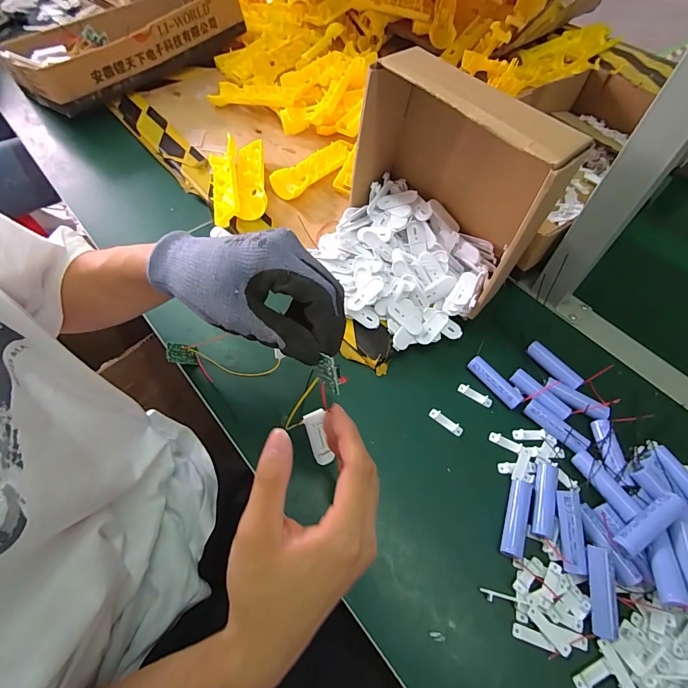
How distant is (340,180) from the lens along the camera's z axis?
57.5 centimetres

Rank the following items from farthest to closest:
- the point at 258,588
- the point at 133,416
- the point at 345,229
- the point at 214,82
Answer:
the point at 214,82
the point at 345,229
the point at 133,416
the point at 258,588

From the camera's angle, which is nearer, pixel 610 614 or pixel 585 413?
pixel 610 614

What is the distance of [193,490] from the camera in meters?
0.43

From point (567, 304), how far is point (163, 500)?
52.5cm

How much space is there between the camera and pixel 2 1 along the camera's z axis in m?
0.95

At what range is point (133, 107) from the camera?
70.3 centimetres

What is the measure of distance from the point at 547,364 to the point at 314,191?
40.8cm

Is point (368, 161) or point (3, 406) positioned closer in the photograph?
point (3, 406)

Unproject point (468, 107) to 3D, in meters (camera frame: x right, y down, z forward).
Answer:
(0.104, -0.197, 0.321)

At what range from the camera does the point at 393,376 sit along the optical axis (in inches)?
16.95

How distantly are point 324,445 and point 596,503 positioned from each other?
25.2 centimetres

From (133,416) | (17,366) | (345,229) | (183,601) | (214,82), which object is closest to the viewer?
(17,366)

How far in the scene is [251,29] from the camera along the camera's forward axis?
0.79 m

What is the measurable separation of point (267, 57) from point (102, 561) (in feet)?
2.83

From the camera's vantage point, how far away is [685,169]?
635mm

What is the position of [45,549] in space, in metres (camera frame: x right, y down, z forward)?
(-0.228, 0.157, 0.293)

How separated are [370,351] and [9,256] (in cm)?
32.8

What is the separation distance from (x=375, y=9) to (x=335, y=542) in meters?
0.99

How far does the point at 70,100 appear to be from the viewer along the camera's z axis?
0.64 meters

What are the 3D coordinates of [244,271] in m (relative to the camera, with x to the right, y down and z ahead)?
(-0.063, -0.045, 0.242)

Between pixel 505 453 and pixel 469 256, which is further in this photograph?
pixel 469 256

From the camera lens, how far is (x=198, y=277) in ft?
0.83
